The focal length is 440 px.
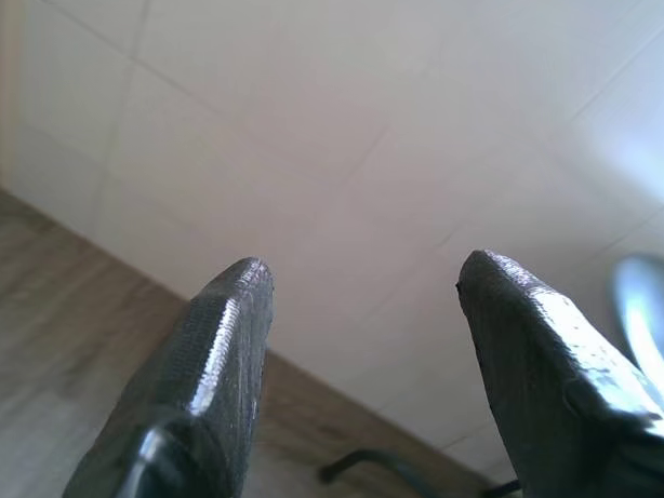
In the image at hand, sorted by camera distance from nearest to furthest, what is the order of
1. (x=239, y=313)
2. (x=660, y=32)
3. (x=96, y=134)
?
1. (x=239, y=313)
2. (x=660, y=32)
3. (x=96, y=134)

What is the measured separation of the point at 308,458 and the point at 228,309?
36.21 inches

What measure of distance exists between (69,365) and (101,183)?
0.36 metres

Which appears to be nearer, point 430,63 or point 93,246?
point 430,63

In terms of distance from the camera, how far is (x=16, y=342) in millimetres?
799

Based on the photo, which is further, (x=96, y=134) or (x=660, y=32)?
(x=96, y=134)

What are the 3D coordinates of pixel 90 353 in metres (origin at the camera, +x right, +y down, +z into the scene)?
(-0.470, 0.204, 0.836)

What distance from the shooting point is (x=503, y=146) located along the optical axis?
0.63 m

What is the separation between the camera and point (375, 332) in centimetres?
89.9

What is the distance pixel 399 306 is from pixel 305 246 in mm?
216

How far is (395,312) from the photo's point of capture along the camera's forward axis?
2.817 ft

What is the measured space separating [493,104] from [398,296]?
0.39 meters

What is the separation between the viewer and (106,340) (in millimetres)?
856

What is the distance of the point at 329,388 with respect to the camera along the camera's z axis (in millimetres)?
1029

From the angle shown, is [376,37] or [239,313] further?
[376,37]

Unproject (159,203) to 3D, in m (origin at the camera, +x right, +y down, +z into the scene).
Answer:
(-0.348, -0.092, 0.865)

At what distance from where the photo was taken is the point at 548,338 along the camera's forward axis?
6.5 cm

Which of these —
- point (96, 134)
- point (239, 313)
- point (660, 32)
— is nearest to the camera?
point (239, 313)

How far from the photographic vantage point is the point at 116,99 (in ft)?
2.50

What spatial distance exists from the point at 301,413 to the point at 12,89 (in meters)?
0.85

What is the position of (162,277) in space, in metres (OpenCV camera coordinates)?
(-0.383, 0.063, 0.972)

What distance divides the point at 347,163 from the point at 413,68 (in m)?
0.18

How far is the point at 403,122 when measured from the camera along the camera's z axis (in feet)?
2.10
